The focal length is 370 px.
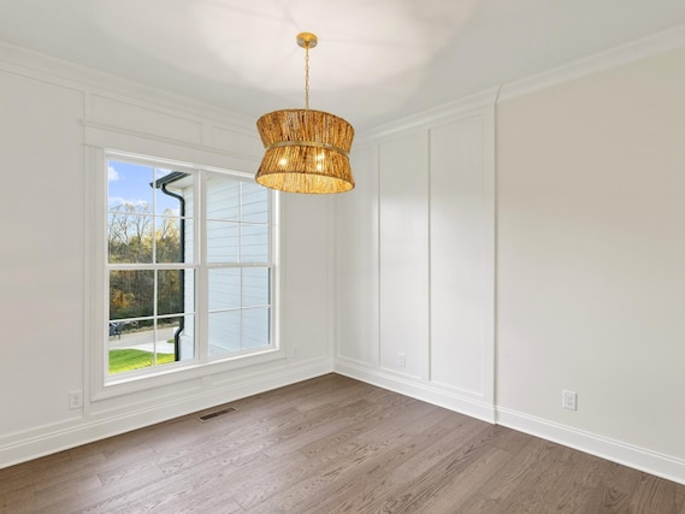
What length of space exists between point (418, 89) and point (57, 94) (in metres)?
2.63

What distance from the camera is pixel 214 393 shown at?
11.4 feet

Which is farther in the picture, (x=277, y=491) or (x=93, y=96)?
(x=93, y=96)

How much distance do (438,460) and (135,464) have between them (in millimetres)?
1987

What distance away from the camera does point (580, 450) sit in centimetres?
252

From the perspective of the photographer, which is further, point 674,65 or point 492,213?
point 492,213

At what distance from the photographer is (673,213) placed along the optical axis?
2.19 metres

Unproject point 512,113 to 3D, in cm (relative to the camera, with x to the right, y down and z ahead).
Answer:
(135, -114, 291)

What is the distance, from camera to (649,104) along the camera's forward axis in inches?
89.7

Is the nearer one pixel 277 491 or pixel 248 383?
pixel 277 491

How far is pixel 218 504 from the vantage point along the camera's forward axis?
2.07 meters

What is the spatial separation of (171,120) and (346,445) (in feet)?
9.66

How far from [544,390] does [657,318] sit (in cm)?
90

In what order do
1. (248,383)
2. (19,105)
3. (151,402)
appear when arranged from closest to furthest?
1. (19,105)
2. (151,402)
3. (248,383)

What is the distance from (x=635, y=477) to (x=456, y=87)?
2.93 meters

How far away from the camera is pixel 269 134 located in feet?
6.30

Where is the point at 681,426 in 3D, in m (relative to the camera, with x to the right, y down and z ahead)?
(2.04, 1.02, 2.16)

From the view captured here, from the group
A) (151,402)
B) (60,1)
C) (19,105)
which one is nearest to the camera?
(60,1)

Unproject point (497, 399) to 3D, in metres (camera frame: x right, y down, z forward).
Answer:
(1.26, 1.15, 2.97)

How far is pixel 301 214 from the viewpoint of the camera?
413 centimetres

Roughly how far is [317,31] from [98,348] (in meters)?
2.70

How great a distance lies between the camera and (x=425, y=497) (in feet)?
6.90

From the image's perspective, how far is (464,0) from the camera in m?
1.95
